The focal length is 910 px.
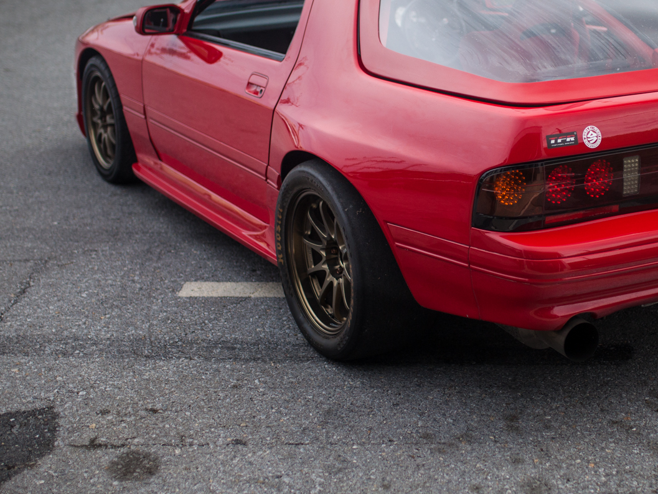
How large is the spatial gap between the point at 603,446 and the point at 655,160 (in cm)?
86

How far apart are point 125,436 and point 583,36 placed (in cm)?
194

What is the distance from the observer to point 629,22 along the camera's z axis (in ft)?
10.1

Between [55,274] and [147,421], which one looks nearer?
[147,421]

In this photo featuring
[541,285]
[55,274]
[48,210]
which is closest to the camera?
[541,285]

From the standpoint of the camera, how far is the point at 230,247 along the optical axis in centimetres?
435

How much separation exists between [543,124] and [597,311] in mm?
569

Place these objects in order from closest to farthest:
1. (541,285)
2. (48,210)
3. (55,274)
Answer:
1. (541,285)
2. (55,274)
3. (48,210)

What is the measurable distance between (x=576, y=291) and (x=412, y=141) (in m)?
0.66

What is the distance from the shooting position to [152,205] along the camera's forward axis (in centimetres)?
492

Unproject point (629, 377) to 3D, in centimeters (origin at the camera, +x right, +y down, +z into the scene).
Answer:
(103, 45, 301)

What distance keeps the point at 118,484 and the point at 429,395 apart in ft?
3.31

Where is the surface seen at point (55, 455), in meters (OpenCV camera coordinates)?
(-0.80, 0.61, 2.76)

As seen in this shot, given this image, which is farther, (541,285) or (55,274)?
(55,274)

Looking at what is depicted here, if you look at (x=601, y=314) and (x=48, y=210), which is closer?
(x=601, y=314)

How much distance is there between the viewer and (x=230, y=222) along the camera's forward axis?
3.84 m

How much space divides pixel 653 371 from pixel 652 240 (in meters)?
0.70

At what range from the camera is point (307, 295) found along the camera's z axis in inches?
132

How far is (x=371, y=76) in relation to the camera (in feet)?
9.62

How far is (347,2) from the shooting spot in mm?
3154

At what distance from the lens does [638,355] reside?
3.15 m

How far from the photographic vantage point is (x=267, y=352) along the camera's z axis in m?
3.32

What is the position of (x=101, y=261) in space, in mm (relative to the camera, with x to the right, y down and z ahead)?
(-1017, 65, 4204)
